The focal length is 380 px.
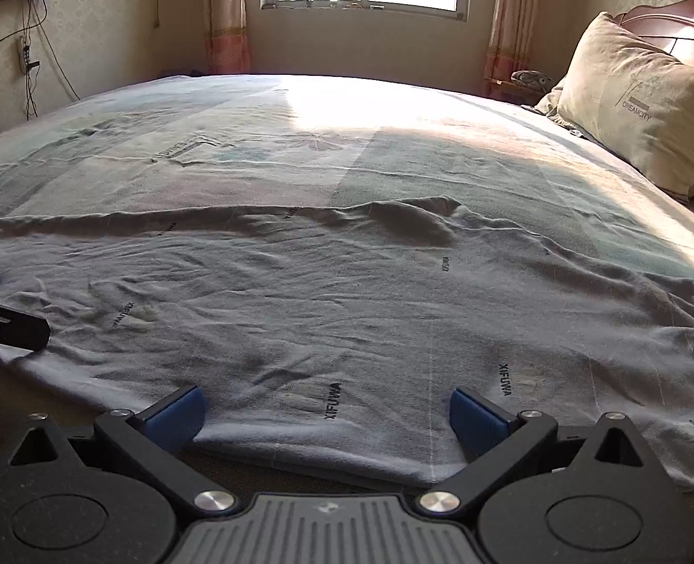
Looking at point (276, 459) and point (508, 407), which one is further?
point (508, 407)

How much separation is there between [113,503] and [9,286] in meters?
0.246

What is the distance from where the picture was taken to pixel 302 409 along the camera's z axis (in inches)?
5.68

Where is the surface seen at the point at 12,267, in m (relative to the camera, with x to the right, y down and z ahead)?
(-0.254, -0.016, 0.207)

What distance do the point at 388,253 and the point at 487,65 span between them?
7.996 feet

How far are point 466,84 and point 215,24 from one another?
1.767 meters

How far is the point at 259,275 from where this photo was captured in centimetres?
21.2

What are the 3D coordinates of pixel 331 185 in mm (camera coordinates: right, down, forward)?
(-14, -88, 340)

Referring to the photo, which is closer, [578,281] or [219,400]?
[219,400]

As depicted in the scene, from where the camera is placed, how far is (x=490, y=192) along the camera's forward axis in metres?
0.361

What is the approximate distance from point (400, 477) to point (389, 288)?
11.1 cm

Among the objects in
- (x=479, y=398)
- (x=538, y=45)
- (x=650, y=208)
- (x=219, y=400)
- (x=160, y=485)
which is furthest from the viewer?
(x=538, y=45)

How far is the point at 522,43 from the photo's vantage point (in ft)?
6.141

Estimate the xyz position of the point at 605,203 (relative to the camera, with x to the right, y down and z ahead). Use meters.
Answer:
(0.337, -0.106, 0.406)

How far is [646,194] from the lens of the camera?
49.2 centimetres

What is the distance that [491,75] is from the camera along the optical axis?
6.696 feet

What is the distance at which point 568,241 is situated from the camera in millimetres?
294

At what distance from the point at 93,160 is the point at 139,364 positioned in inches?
15.79

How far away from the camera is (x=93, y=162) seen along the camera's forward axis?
0.398 m

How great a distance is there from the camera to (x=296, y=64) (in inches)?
92.30

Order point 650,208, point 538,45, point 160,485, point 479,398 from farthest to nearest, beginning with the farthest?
1. point 538,45
2. point 650,208
3. point 479,398
4. point 160,485

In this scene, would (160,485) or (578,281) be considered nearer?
(160,485)

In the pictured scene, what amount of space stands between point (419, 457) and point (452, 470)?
0.044 ft
